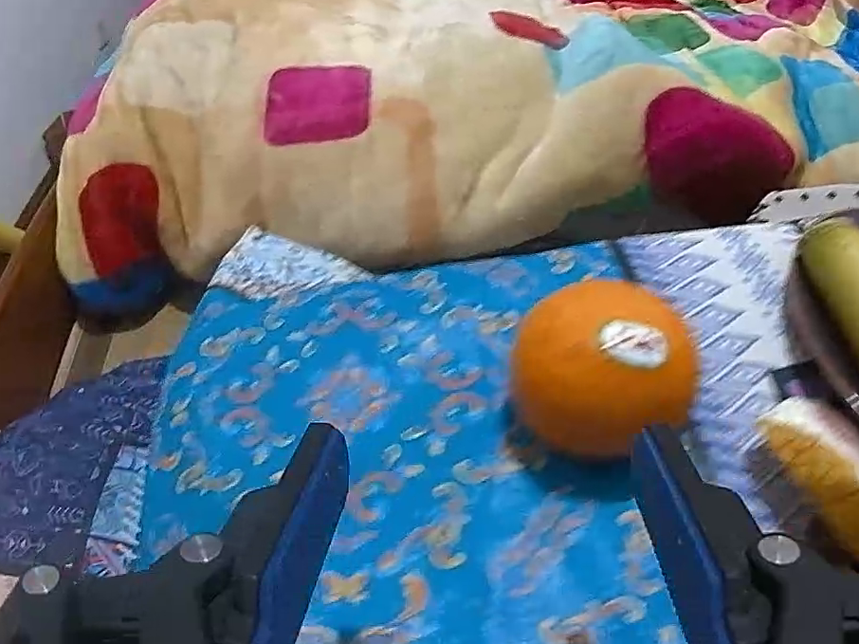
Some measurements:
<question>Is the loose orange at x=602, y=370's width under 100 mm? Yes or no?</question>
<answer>yes</answer>
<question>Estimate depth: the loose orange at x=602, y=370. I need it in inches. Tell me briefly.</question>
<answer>Measured from the camera, the loose orange at x=602, y=370 is 6.8 in away.</answer>
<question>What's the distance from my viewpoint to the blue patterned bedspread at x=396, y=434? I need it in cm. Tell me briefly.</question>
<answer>The blue patterned bedspread at x=396, y=434 has a depth from the camera of 21.2 cm.</answer>
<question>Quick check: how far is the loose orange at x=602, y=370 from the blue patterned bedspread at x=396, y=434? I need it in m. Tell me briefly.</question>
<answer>The loose orange at x=602, y=370 and the blue patterned bedspread at x=396, y=434 are 0.085 m apart.</answer>
